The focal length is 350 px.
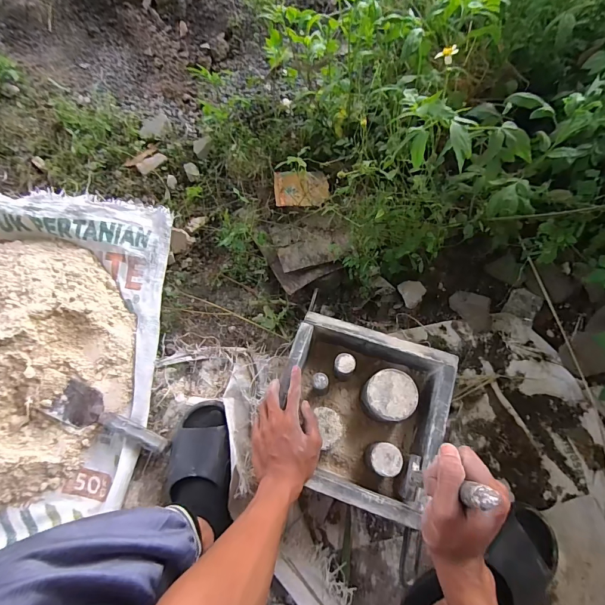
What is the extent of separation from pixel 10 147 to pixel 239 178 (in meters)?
0.58

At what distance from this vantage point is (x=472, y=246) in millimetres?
690

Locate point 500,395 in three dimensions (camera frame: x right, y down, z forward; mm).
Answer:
(356, 168, 637)

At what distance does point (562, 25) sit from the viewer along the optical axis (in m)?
0.49

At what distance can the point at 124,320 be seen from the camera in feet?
2.29

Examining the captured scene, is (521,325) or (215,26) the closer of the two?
(521,325)

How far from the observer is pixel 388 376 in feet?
1.75

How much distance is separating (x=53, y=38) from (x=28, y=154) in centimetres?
40.5

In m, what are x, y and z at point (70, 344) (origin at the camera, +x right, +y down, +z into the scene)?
(-0.442, 0.080, 0.677)

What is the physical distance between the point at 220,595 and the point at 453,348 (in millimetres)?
550

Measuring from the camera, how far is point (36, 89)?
895mm

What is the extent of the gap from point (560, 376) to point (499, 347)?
0.341 ft

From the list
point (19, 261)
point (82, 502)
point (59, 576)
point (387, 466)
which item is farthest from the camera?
point (19, 261)

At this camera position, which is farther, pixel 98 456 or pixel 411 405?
pixel 98 456

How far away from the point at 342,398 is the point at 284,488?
0.21 metres

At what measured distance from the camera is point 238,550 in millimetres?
298

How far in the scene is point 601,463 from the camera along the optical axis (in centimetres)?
58.0

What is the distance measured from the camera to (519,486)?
0.59m

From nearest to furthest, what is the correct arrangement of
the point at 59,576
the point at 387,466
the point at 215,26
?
the point at 59,576 < the point at 387,466 < the point at 215,26

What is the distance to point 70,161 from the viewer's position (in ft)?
2.71

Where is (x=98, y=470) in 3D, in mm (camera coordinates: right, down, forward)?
(-356, 293, 618)

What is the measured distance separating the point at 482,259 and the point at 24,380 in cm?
87.8
